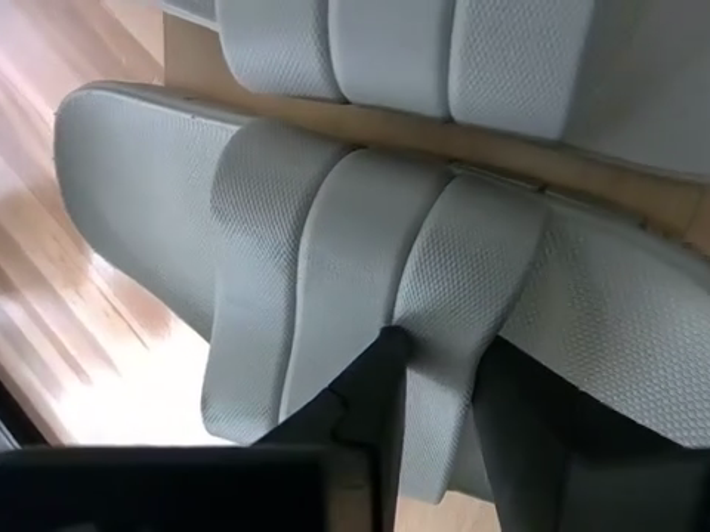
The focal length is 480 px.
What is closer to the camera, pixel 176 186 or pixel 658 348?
pixel 658 348

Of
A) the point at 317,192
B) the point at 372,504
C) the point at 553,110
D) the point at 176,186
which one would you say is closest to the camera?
the point at 372,504

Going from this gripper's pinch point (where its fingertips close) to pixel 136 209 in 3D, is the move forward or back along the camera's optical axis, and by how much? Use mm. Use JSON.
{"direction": "forward", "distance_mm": 73}

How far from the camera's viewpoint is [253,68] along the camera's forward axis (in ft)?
0.348

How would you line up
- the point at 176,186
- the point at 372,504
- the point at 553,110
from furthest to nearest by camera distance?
the point at 176,186 > the point at 553,110 > the point at 372,504

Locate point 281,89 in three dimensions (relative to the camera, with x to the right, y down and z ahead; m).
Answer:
(-0.016, -0.039, 0.109)

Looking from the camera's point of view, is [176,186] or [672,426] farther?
[176,186]

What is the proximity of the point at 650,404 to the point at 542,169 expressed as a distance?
6.0 centimetres

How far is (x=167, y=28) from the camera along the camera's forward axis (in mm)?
190

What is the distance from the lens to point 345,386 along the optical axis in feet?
0.244

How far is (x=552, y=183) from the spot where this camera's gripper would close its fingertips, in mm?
50

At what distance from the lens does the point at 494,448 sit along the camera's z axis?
8.4 cm

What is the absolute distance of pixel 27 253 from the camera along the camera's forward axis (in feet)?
1.342

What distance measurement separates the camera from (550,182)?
115 mm

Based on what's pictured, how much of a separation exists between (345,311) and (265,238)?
2.7 centimetres

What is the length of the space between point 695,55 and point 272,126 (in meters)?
0.099

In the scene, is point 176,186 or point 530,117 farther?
point 176,186

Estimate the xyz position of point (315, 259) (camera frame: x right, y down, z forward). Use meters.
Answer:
(-0.009, -0.001, 0.112)

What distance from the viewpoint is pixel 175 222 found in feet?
0.559

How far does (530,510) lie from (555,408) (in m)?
0.016

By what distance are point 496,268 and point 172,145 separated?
11.5 cm

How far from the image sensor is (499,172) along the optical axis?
0.121 metres

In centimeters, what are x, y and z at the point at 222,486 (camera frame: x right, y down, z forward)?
(-0.9, 1.6, 3.5)

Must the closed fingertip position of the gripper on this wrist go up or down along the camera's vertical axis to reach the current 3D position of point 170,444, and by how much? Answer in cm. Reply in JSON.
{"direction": "down", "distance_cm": 11.4}

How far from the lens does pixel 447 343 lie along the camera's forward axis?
3.90 inches

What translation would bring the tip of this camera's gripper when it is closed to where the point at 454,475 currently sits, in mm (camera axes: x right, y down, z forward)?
(2, 29, 3)
